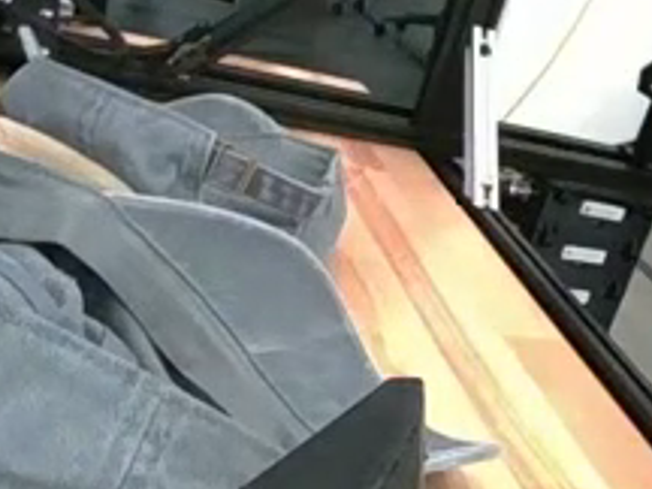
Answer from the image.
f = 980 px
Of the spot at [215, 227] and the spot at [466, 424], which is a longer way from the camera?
spot at [466, 424]
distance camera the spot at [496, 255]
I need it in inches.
26.3
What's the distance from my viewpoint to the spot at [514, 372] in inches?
20.8
